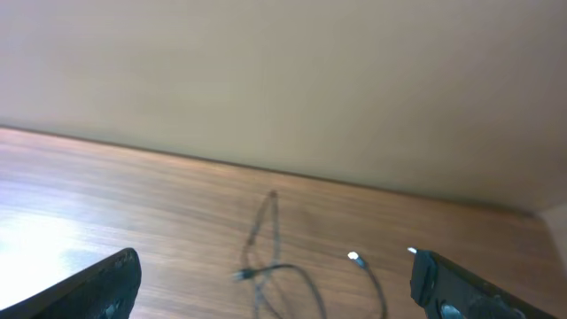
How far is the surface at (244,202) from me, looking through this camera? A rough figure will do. 18 inches
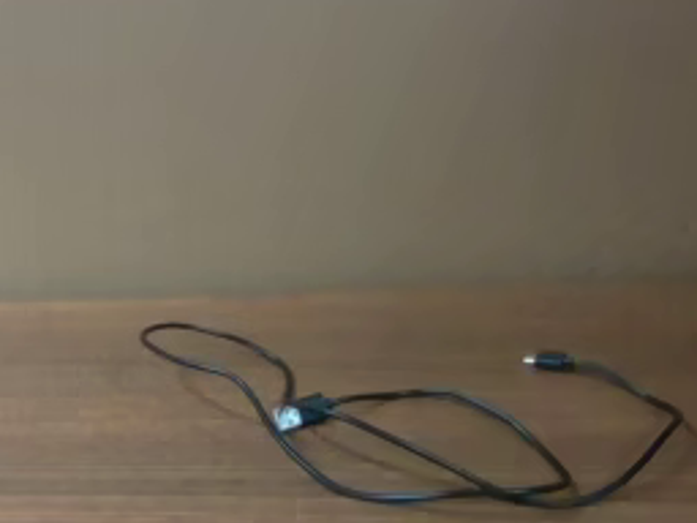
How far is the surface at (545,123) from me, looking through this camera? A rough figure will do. 25 inches
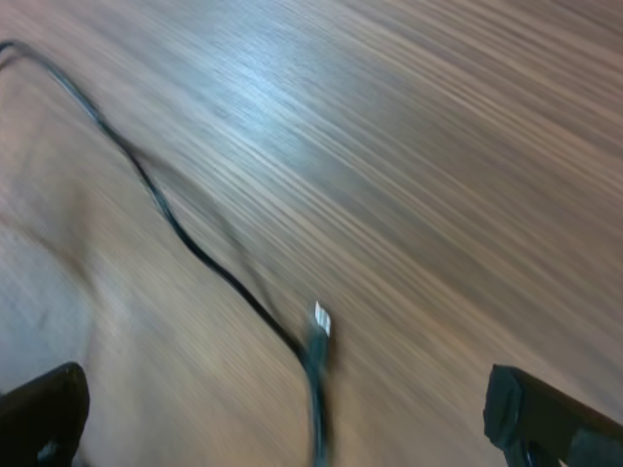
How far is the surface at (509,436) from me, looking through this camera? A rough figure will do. 4 inches
